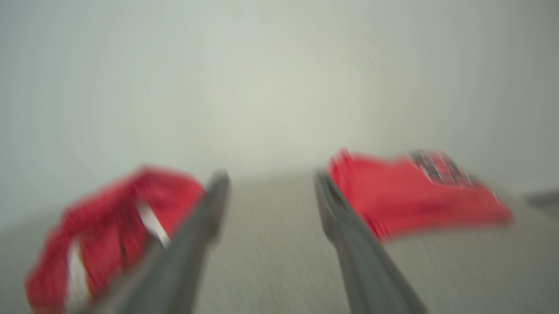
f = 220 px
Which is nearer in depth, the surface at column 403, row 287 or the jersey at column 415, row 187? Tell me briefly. Looks like the surface at column 403, row 287.
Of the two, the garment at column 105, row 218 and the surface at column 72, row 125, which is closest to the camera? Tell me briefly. The closer one is the garment at column 105, row 218.
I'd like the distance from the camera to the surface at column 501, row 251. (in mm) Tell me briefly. It's roughly 217 mm from the lens.
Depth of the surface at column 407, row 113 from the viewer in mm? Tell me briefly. It's roughly 571 mm from the lens.
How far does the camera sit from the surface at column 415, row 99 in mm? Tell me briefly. I'd estimate 557 mm.
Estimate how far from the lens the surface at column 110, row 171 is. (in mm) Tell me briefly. 634 mm from the camera.
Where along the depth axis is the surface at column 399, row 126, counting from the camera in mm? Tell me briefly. Close to 584 mm.
